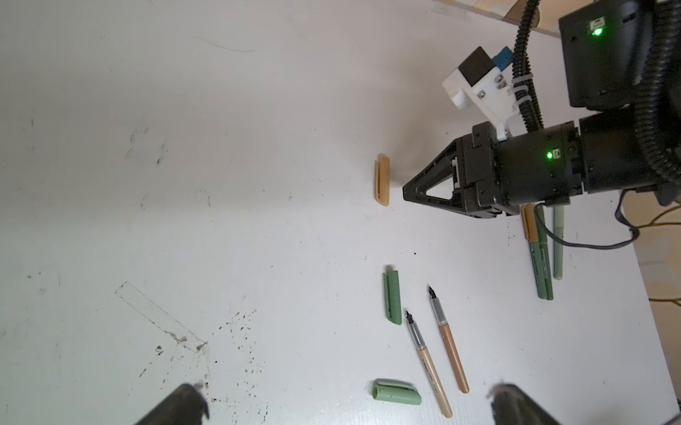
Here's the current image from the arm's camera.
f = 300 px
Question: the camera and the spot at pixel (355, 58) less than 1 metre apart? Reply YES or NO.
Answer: YES

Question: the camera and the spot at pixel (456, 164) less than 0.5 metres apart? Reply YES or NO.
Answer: YES

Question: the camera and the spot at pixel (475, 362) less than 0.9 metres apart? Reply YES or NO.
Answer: YES

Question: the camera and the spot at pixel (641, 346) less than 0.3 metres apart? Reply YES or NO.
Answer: NO

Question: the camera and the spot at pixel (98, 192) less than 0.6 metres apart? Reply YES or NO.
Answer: YES

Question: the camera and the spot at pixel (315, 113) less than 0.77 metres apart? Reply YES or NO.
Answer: YES

